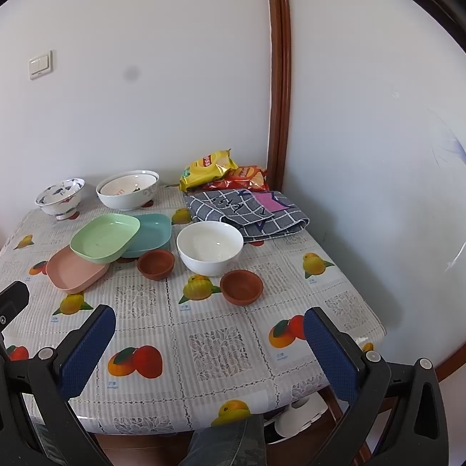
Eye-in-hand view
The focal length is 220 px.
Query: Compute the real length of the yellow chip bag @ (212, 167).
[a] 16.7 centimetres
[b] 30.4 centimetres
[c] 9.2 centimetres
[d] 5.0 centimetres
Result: a
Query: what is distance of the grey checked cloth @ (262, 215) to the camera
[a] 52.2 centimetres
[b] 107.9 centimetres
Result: a
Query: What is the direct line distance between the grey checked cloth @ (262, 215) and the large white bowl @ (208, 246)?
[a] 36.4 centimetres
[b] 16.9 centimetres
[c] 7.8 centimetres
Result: b
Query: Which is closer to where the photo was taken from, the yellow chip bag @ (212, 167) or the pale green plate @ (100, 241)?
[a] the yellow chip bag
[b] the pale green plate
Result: b
